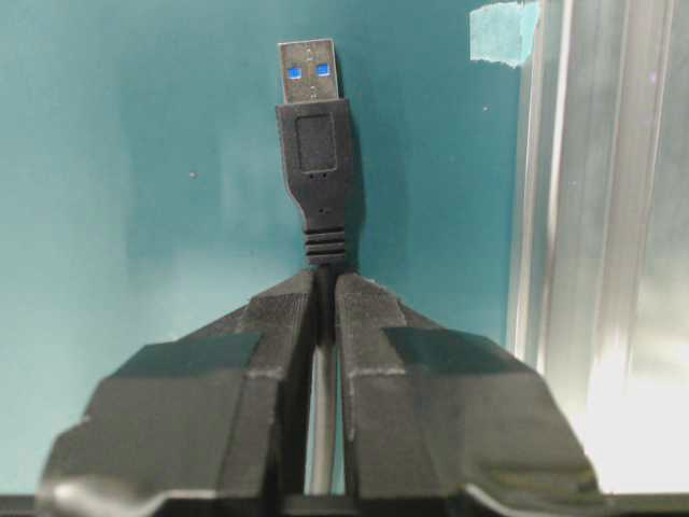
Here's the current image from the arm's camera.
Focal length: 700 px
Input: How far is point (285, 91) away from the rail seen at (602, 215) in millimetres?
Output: 74
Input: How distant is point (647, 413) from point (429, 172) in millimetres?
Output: 72
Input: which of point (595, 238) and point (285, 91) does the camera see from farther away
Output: point (285, 91)
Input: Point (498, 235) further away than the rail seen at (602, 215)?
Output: Yes
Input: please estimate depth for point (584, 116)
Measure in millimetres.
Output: 127
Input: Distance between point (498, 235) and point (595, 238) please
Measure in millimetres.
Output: 28
